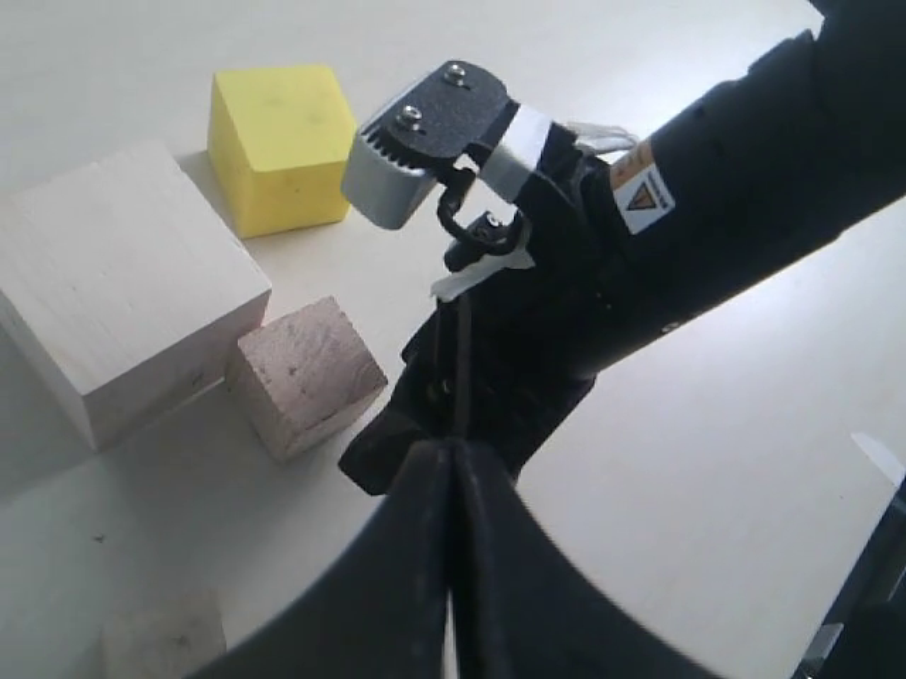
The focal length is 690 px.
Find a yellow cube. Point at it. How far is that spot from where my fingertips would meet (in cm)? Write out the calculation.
Where the fingertips would meet: pixel (459, 493), depth ≈ 12.0 cm
Yellow cube: pixel (281, 130), depth ≈ 33.6 cm
Ahead = object depth - fingertip depth = 33.6 - 12.0 = 21.6 cm
Right of the fingertips ≈ -8.3 cm
Down from the fingertips ≈ -11.7 cm
Distance = √(ahead² + right² + down²) = √(21.6² + (-8.3)² + (-11.7)²) = 25.9 cm
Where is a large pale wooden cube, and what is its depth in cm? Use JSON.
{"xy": [130, 289], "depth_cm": 25.6}
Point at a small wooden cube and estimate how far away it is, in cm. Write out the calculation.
Location: (303, 375)
Edge pixels: (246, 412), (362, 340)
Apparent size = √((362 - 246)² + (412 - 340)²) = 137 px
Actual size ≈ 6.2 cm
Distance from the camera = focal length × actual size / apparent size = 690 × 6.2 / 137 = 31.2 cm
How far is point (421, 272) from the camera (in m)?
0.40
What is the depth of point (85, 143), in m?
0.36
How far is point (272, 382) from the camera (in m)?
0.29
